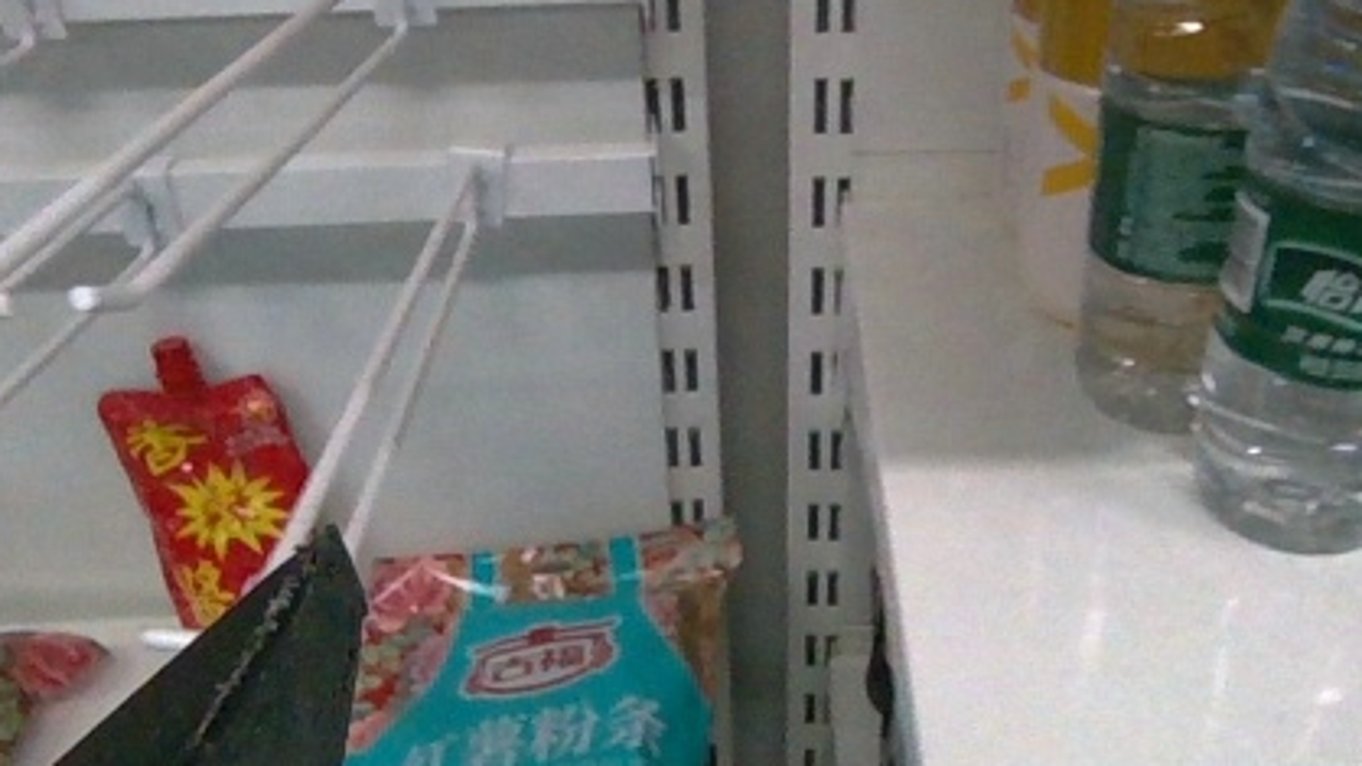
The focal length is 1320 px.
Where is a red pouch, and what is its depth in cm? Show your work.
Location: (210, 457)
Edge pixels: (142, 499), (291, 440)
Size in pixels = √((291 − 142)² + (499 − 440)²) = 160 px
True size ≈ 8.4 cm
Distance from the camera = focal length × true size ÷ size in pixels = 1320 × 8.4 ÷ 160 = 69.3 cm
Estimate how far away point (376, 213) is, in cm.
58.8
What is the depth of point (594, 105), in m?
0.597
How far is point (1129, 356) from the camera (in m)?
0.448
